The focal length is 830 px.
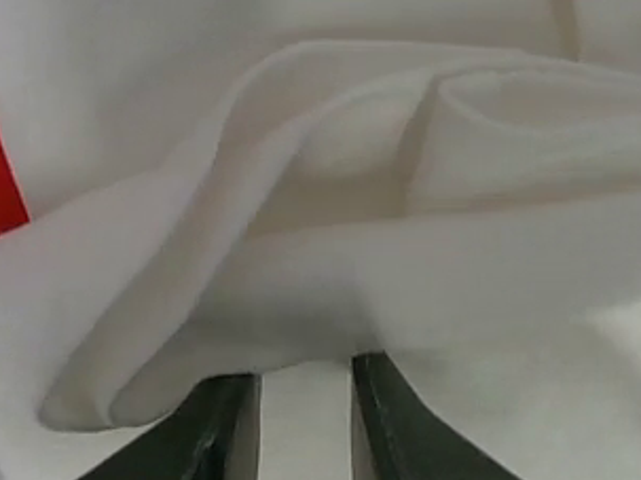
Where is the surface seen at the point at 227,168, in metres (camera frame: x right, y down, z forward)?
(-0.013, -0.010, 0.116)

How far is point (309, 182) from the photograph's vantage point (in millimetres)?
123

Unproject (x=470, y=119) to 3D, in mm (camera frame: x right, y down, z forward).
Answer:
(22, -18, 121)

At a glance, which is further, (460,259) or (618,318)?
(618,318)

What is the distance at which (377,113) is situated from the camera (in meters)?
0.122

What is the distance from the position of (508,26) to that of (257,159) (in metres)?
0.051

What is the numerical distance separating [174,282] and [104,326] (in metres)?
0.011

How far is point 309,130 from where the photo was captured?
12.0 centimetres

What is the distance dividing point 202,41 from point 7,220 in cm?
4.3

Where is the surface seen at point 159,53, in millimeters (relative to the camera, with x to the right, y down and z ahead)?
(-26, -30, 134)

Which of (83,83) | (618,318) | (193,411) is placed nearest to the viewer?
(193,411)

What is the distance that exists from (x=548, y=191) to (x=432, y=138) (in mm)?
20

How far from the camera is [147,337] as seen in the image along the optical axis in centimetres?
11.4

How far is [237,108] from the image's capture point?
121mm

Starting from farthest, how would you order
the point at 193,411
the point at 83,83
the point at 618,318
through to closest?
the point at 618,318, the point at 83,83, the point at 193,411

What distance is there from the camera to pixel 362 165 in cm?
12.4

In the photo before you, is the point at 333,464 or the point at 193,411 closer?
the point at 193,411

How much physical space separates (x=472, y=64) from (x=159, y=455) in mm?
72

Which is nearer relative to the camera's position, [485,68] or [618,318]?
[485,68]

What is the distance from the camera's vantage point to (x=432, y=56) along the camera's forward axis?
0.126m

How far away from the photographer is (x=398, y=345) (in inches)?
5.04

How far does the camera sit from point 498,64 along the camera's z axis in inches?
4.90
